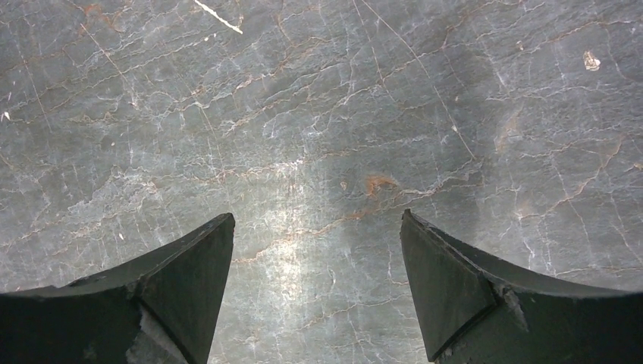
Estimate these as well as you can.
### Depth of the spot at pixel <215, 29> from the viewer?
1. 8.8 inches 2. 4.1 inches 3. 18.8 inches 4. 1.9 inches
1. 8.8 inches

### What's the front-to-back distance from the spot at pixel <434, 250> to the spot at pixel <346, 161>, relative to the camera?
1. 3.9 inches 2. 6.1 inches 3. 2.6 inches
1. 3.9 inches

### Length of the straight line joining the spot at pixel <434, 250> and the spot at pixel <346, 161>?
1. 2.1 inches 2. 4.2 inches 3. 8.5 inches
2. 4.2 inches

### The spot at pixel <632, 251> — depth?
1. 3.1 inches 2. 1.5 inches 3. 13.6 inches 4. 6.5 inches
4. 6.5 inches

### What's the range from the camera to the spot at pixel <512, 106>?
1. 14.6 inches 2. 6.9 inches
2. 6.9 inches

